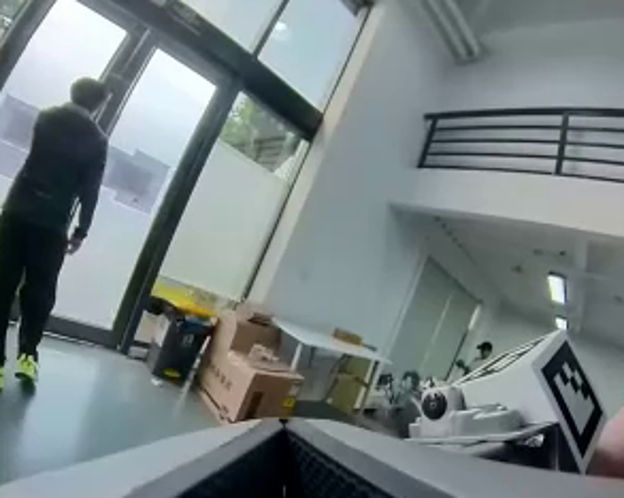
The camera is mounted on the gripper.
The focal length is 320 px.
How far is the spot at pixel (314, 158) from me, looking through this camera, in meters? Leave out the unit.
3.0
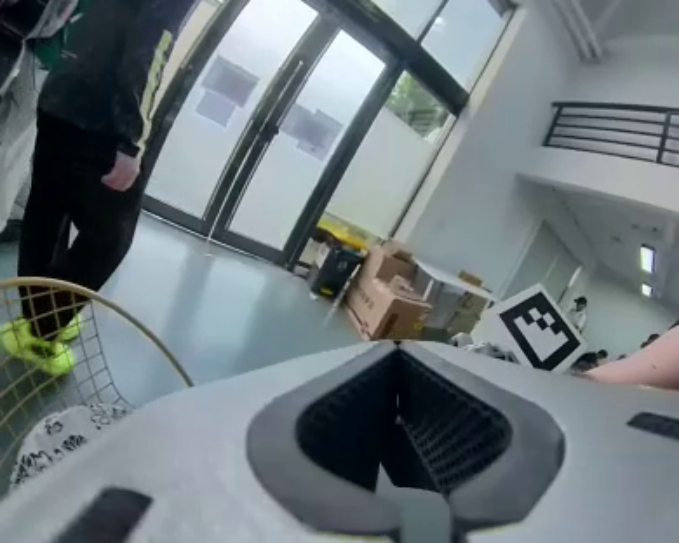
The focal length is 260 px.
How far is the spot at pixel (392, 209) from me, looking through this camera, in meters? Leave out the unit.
2.8
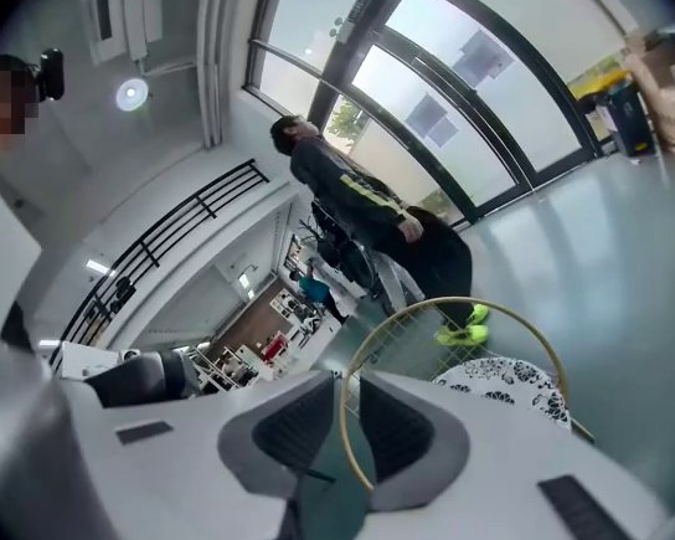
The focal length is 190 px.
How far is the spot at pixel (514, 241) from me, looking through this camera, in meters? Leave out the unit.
1.2
